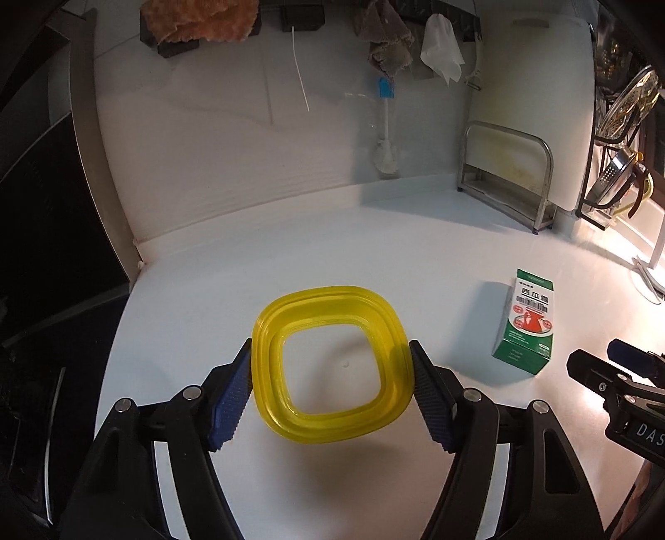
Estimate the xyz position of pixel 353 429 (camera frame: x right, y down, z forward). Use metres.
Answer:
(0.009, 0.066, 0.098)

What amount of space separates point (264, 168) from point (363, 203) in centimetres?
19.1

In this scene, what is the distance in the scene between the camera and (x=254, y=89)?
292 mm

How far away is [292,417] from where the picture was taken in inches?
3.90

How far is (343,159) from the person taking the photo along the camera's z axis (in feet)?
1.328

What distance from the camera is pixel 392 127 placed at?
39.2 centimetres

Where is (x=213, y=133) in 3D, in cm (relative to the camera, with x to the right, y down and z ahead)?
(-18.1, -21.7, 30.9)

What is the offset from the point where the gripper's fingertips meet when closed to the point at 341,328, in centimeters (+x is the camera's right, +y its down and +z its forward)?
(0.8, 1.2, 10.1)

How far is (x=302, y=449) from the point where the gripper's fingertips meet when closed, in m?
0.086

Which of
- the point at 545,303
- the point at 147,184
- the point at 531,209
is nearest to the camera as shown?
the point at 545,303

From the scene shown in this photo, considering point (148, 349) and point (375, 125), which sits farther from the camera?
point (375, 125)

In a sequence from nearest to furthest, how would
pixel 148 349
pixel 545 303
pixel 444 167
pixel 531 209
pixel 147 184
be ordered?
1. pixel 545 303
2. pixel 148 349
3. pixel 147 184
4. pixel 531 209
5. pixel 444 167

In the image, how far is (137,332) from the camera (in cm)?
23.8

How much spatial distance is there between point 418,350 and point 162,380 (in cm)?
22.6

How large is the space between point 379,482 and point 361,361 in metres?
0.102

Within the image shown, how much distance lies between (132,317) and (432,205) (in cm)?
52.6

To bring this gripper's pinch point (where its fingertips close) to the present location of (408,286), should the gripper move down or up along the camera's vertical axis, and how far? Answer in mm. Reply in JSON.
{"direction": "up", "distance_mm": 25}

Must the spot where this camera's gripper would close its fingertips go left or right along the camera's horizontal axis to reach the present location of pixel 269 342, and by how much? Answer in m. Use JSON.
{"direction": "left", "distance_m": 0.029}

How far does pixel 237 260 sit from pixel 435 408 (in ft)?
1.063

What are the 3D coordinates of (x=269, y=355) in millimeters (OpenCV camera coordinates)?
(-29, 35, 110)

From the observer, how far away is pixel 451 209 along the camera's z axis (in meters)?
0.427

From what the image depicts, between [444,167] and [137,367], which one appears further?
[444,167]

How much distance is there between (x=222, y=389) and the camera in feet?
0.247

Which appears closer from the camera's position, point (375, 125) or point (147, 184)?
point (147, 184)

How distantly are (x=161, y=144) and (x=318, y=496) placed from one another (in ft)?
1.495

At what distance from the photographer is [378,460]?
0.134 m

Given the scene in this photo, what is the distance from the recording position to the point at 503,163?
36.6 cm
